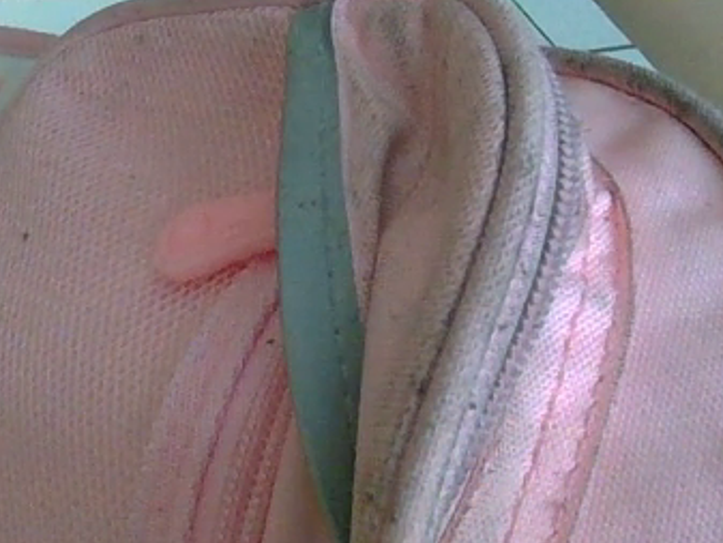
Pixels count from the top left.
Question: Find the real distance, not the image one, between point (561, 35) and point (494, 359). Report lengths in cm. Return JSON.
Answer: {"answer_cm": 63.4}

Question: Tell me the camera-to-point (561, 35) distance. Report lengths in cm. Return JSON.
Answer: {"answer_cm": 67.8}

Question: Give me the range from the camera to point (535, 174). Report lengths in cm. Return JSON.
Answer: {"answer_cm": 10.1}

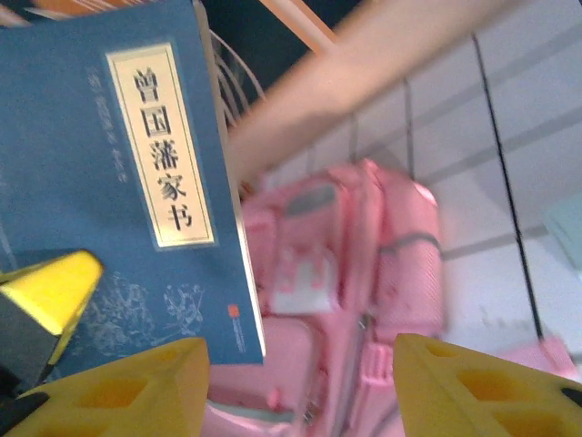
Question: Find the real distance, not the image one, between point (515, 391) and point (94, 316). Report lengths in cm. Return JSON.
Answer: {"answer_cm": 19.6}

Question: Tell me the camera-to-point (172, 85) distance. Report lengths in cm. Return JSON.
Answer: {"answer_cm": 15.3}

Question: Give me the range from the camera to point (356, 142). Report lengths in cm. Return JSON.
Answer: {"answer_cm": 55.3}

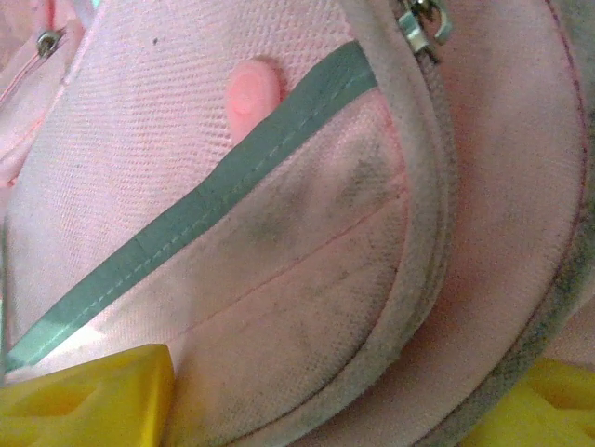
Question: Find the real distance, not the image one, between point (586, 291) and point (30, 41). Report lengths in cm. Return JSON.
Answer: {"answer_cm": 24.9}

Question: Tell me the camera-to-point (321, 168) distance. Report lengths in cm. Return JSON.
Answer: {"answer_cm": 8.4}

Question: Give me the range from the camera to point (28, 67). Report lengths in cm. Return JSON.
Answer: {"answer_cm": 18.6}

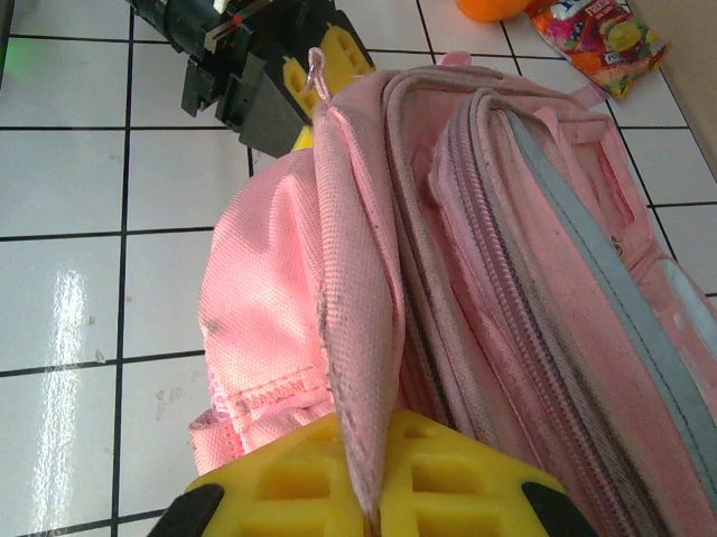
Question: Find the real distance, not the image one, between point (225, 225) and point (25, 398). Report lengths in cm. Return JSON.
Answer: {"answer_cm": 26.9}

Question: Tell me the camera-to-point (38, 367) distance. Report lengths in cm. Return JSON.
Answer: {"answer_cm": 29.4}

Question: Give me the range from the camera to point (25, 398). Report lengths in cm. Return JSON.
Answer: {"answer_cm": 28.6}

